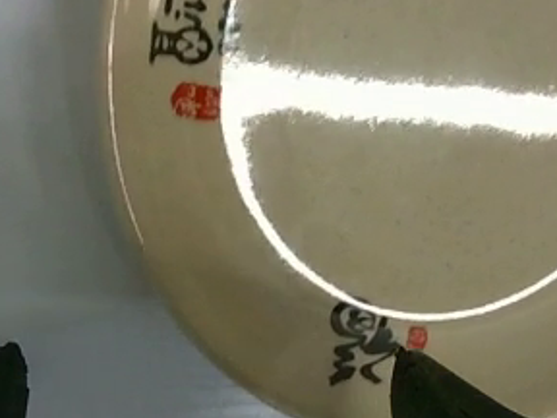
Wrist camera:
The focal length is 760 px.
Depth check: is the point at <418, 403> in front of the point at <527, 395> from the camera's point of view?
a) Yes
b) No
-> a) Yes
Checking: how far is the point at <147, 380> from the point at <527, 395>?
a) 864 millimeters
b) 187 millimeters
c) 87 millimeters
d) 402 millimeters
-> c) 87 millimeters
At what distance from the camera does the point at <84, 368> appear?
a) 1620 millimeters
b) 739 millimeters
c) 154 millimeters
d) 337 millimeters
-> c) 154 millimeters
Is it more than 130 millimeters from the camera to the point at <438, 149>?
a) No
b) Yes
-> b) Yes
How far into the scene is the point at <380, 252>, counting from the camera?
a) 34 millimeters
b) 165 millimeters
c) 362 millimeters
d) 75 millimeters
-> b) 165 millimeters
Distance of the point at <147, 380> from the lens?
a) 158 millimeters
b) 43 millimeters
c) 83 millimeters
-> a) 158 millimeters
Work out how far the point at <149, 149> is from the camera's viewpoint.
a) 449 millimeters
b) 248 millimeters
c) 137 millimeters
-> c) 137 millimeters
